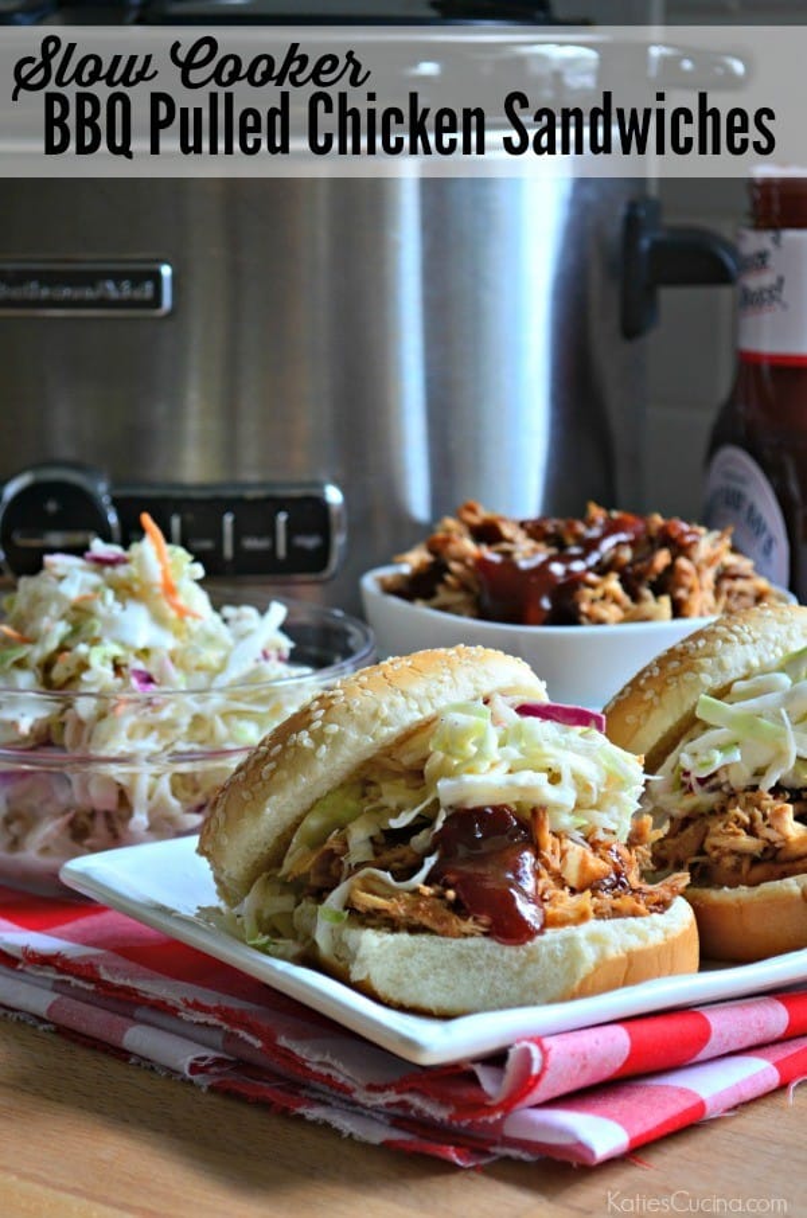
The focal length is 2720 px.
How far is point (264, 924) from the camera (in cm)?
73.1
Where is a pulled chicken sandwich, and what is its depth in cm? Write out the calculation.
Location: (445, 840)
Edge pixels: (219, 792), (687, 905)
Span in pixels = √((687 − 219)² + (905 − 792)²) = 481 px
Physical span ≈ 12.8 cm
Distance from the camera = focal length × physical span ÷ span in pixels = 2720 × 12.8 ÷ 481 = 72.4 cm
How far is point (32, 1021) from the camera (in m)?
0.759
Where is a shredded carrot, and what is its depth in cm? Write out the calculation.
Location: (164, 567)
Edge pixels: (144, 512), (183, 616)
Span in pixels = √((183 − 144)² + (616 − 512)²) = 111 px
Physical span ≈ 3.5 cm
Distance from the camera = focal length × physical span ÷ span in pixels = 2720 × 3.5 ÷ 111 = 85.8 cm
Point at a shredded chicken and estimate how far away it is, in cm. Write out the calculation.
Location: (581, 567)
Edge pixels: (382, 581), (778, 592)
Span in pixels = √((778 − 382)² + (592 − 581)²) = 396 px
Physical span ≈ 13.6 cm
Distance from the camera = focal length × physical span ÷ span in pixels = 2720 × 13.6 ÷ 396 = 93.4 cm
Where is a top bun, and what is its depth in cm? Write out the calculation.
Location: (339, 749)
Edge pixels: (199, 851), (490, 650)
Span in pixels = √((490 − 199)² + (851 − 650)²) = 354 px
Physical span ≈ 9.5 cm
Distance from the camera = focal length × physical span ÷ span in pixels = 2720 × 9.5 ÷ 354 = 73.0 cm
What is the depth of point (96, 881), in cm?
75.8
